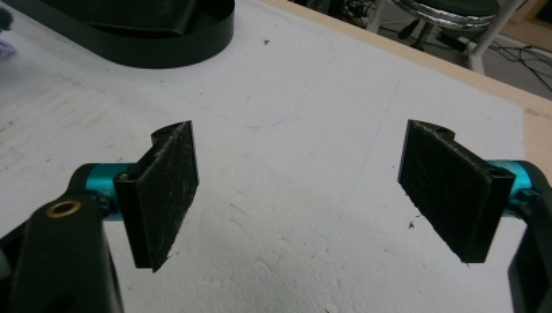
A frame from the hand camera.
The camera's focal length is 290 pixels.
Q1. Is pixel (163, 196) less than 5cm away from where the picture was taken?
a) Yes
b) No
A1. b)

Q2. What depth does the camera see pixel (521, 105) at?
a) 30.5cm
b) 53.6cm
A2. a)

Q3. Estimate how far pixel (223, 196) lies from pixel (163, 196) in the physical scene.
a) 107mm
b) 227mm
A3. a)

